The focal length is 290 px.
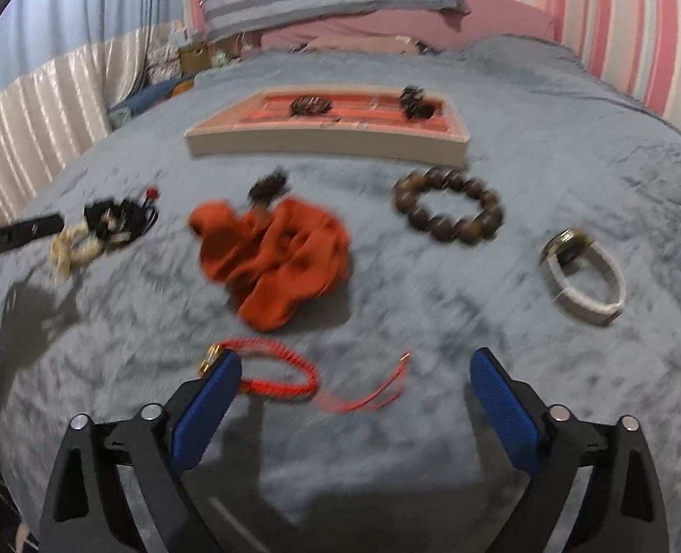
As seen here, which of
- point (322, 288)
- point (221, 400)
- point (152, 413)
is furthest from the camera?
point (322, 288)

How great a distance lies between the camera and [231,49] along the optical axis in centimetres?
156.9

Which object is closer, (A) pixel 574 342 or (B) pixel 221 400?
(B) pixel 221 400

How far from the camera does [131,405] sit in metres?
0.115

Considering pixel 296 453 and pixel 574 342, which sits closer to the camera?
pixel 296 453

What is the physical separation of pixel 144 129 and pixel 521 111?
83.6 cm

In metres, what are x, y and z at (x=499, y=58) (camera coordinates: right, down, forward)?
(0.713, -1.000, 0.909)

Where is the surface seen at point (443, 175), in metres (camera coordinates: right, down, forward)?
(0.094, -0.093, 0.245)

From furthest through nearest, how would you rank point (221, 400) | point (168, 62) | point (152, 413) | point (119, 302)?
point (168, 62)
point (119, 302)
point (221, 400)
point (152, 413)

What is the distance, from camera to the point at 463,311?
0.529 feet

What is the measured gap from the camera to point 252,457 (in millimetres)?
108

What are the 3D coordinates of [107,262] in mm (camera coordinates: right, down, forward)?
(-206, -11, 197)

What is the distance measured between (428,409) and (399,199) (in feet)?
0.507

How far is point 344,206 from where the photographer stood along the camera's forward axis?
22.6cm

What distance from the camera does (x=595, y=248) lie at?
0.526 ft

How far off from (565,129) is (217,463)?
2.142 ft

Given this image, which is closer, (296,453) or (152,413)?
(152,413)

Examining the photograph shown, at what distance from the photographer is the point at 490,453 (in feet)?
0.342

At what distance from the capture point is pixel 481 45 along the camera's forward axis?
1.099 meters

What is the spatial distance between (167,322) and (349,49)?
5.666ft

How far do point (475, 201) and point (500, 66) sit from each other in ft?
3.717

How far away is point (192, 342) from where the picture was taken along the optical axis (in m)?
0.148

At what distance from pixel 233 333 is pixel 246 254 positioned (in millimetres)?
45
